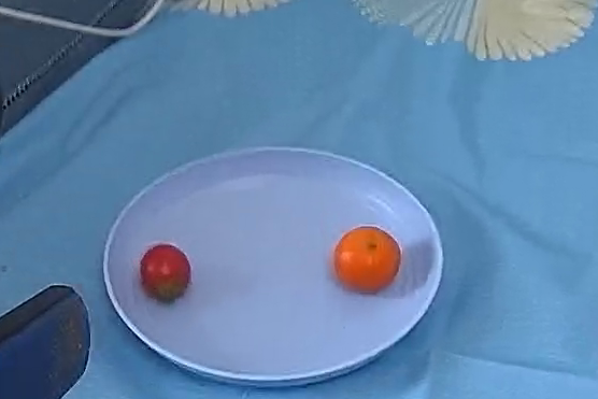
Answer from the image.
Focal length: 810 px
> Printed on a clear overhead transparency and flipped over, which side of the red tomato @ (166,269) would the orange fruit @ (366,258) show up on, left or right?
Left
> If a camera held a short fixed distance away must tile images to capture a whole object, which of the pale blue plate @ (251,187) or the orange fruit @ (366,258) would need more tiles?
The pale blue plate
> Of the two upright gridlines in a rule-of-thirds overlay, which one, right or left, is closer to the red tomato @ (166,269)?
Left
